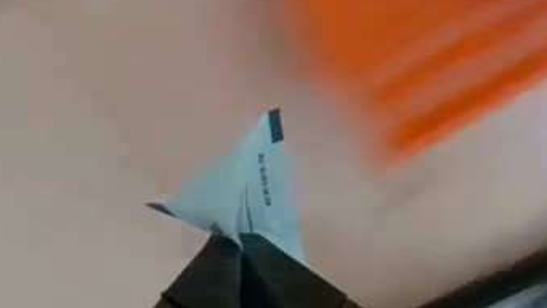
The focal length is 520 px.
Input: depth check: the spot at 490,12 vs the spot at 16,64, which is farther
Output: the spot at 490,12
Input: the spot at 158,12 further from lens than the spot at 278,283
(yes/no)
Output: yes
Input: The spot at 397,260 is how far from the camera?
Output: approximately 28.8 cm
